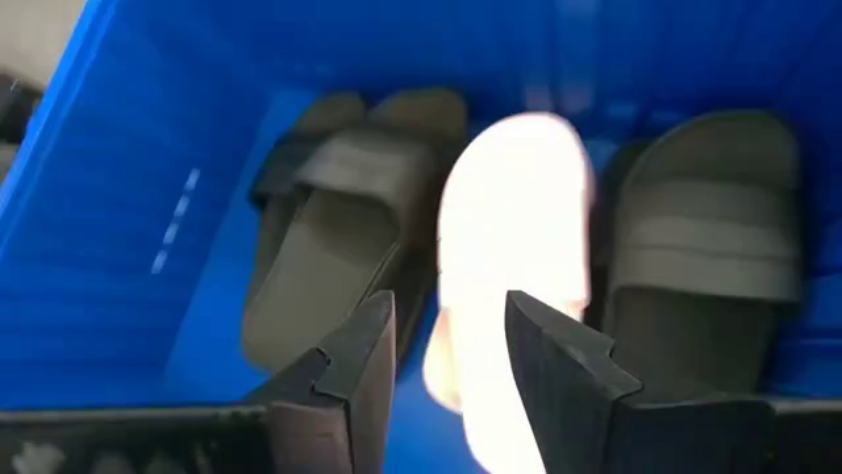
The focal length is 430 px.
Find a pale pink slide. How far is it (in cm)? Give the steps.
Position in the image: (519, 190)
Endpoints: (440, 285), (588, 300)
Size in the image = sqrt((588 - 440)**2 + (300 - 285)**2) = 149 px
Physical size ~ 9.3 cm
Distance = focal length * physical size / size in the image = 430 * 9.3 / 149 = 26.8 cm
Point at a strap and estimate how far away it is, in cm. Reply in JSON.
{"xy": [708, 242], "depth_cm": 22.6}
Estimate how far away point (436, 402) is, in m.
0.374
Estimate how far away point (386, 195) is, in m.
0.297
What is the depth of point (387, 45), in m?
0.345
